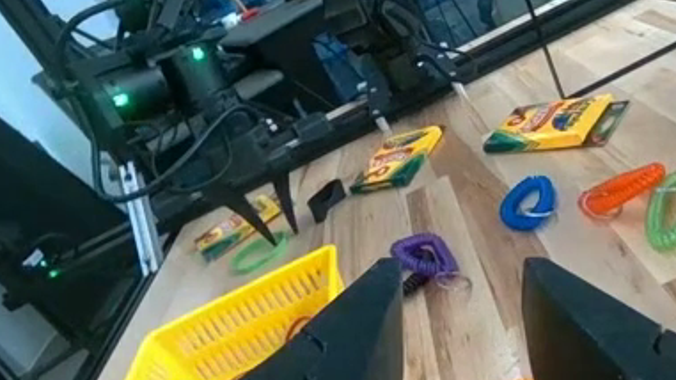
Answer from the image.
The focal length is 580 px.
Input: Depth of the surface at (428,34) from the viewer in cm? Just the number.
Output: 75.6
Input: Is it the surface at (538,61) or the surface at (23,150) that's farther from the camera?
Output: surface at (23,150)
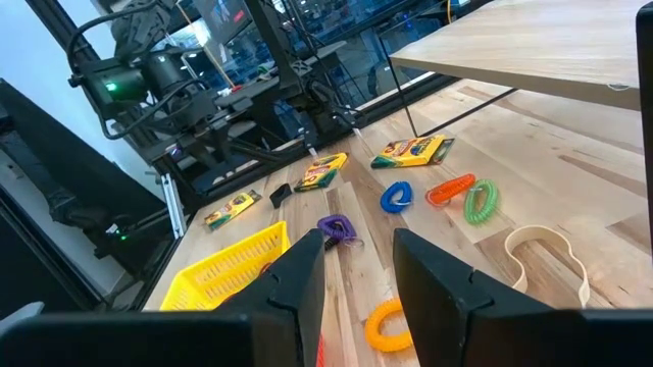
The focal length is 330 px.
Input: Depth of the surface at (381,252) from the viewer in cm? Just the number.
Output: 35.6
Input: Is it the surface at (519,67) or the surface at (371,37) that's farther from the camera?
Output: surface at (371,37)
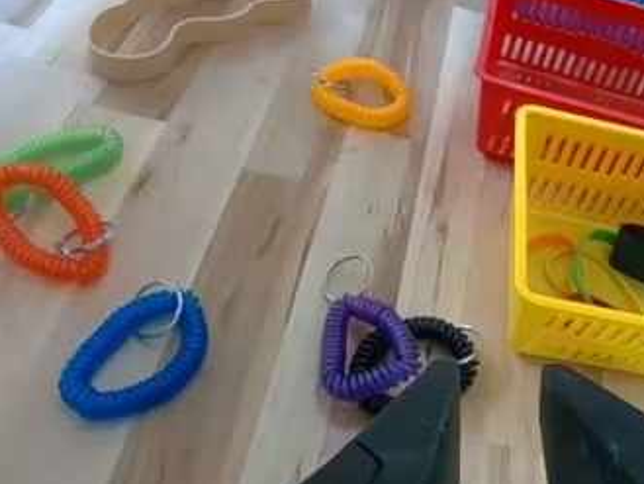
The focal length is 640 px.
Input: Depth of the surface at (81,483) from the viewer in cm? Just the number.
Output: 23.1
